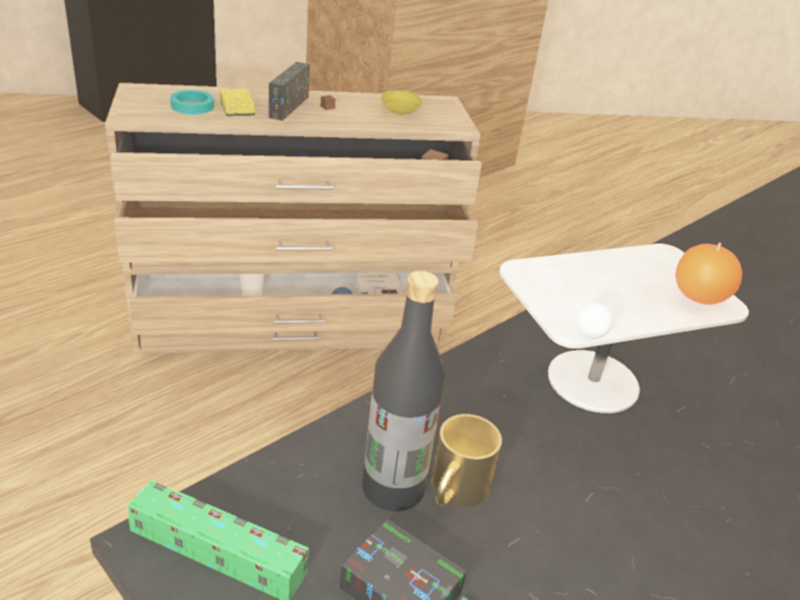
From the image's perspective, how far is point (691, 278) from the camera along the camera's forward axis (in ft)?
3.27

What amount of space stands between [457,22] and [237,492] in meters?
2.27

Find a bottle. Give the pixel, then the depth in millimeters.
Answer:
(405, 404), 812 millimeters

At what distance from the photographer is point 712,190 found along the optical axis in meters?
3.48

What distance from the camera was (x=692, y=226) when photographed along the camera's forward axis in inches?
62.39

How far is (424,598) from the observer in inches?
30.40

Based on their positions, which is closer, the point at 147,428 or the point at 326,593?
the point at 326,593

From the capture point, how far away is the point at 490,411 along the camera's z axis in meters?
1.07

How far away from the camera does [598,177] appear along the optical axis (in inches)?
136.76

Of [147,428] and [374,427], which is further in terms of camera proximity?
[147,428]

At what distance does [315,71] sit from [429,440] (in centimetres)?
238.3

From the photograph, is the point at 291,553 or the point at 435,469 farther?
the point at 435,469

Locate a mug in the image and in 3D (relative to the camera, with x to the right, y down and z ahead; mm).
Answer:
(464, 469), at (74, 194, 887)

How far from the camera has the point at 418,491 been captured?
35.63 inches

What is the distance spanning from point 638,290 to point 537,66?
10.281ft

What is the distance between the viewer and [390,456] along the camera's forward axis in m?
0.86

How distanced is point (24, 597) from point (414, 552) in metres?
1.11

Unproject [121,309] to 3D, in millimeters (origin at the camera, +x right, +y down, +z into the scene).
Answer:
(-839, 29, 2339)

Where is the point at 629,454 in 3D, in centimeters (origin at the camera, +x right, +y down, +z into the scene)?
(30.3, 20.4, 102.5)
